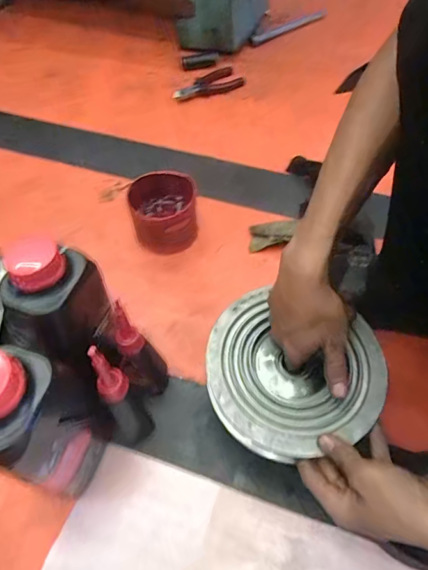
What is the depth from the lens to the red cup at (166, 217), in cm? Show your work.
Opposite edges: (162, 171), (162, 254)
Actual size across the view ~ 12.4 cm
Apparent size = 254 - 171 = 83 px
Focal length ~ 420 px
Distance = focal length * actual size / apparent size = 420 * 12.4 / 83 = 62.7 cm
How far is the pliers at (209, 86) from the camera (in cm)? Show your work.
Opposite edges: (175, 101), (243, 76)
Actual size across the view ~ 15.3 cm
Apparent size = sqrt((243 - 175)**2 + (101 - 76)**2) = 72 px
Distance = focal length * actual size / apparent size = 420 * 15.3 / 72 = 89.2 cm
